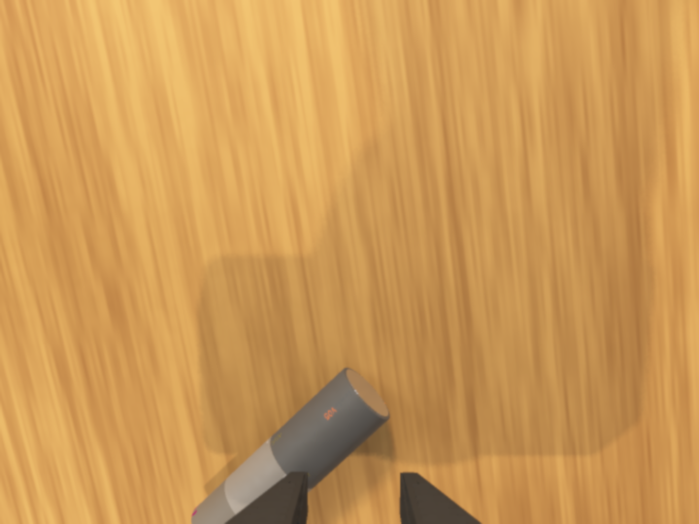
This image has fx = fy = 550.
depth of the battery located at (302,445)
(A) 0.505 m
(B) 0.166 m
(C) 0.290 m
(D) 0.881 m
B
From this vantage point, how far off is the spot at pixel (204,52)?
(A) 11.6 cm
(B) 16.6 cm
B
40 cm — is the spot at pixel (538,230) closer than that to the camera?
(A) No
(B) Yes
B
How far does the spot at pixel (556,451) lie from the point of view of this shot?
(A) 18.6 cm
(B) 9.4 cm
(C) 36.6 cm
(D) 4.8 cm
A
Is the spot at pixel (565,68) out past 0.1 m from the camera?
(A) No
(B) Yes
B
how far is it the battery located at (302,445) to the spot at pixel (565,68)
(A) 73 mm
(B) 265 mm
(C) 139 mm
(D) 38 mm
C
